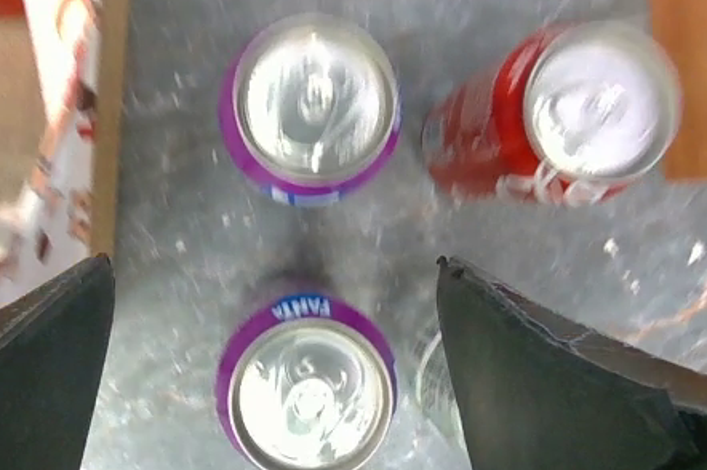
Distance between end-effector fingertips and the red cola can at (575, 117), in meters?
0.128 meters
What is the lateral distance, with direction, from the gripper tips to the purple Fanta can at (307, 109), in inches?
right 0.4 inches
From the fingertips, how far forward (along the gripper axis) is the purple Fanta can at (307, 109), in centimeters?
7.5 centimeters
